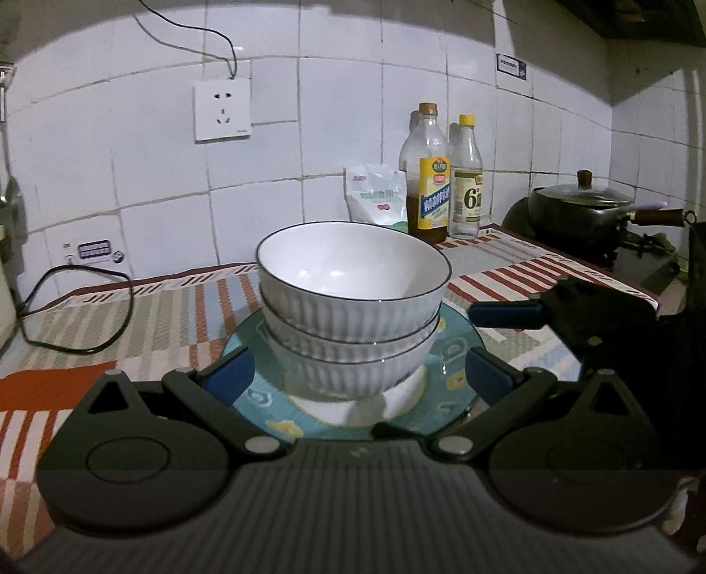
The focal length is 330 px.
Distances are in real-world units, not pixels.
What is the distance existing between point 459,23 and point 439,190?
0.386 meters

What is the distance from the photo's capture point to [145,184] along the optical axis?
16.20 inches

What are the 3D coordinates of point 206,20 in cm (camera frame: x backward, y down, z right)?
(-35.3, -38.1, -22.6)

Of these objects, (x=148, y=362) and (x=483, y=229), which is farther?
(x=483, y=229)

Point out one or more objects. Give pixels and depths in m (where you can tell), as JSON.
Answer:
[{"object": "black pot", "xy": [583, 212], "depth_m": 0.543}, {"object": "white bag", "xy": [377, 194], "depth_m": 0.566}, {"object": "black cable", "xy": [80, 309]}, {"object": "teal patterned plate", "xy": [455, 358], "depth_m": 0.245}]

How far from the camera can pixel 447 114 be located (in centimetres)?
59.4

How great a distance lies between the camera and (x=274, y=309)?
0.588ft

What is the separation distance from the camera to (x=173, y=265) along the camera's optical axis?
1.558ft

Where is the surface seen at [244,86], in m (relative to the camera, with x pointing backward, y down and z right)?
(-0.419, -0.279, -0.167)

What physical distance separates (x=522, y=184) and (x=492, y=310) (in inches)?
27.80

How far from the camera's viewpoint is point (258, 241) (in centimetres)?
52.7

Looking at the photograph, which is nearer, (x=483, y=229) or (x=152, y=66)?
(x=152, y=66)

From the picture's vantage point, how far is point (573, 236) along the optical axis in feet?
1.884

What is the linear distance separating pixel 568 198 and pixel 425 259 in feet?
1.784

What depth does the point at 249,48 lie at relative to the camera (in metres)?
0.402

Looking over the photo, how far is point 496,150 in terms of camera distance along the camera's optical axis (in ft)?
2.239

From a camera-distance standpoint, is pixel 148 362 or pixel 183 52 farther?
pixel 183 52

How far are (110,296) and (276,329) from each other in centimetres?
39.1
